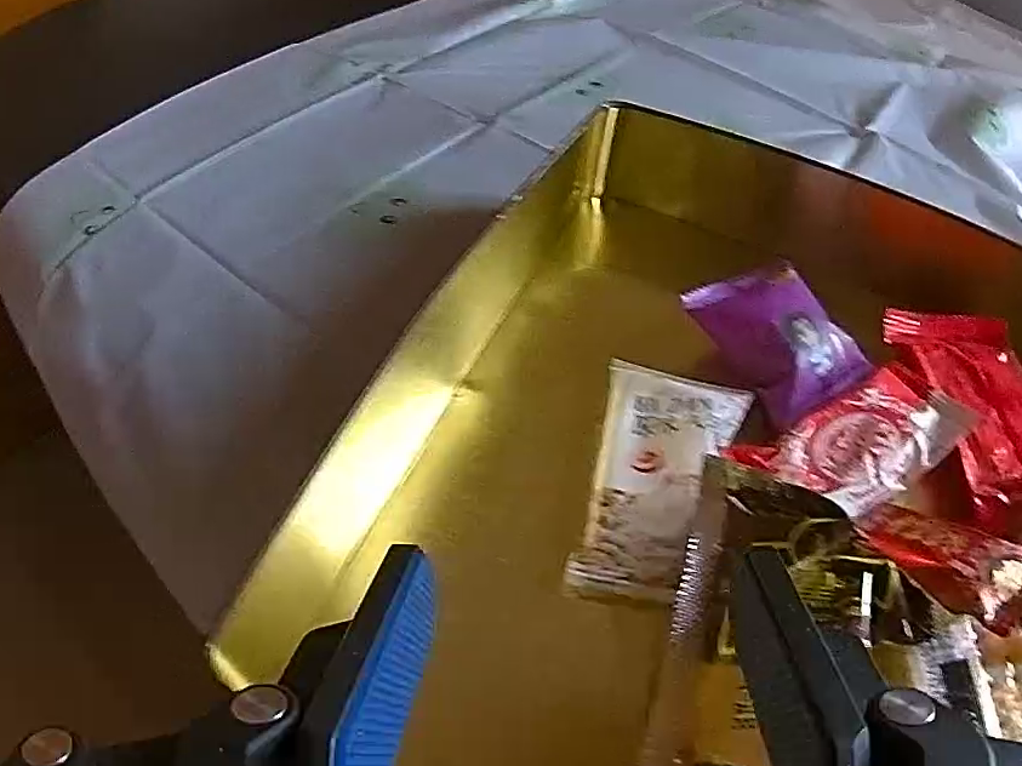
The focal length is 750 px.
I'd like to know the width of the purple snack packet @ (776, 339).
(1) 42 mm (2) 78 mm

1

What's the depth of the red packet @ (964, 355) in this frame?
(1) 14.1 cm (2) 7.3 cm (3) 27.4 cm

3

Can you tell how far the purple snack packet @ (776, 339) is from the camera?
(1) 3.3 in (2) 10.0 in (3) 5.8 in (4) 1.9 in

2

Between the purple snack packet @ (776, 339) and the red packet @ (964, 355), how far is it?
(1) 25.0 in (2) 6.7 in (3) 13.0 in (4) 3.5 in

4

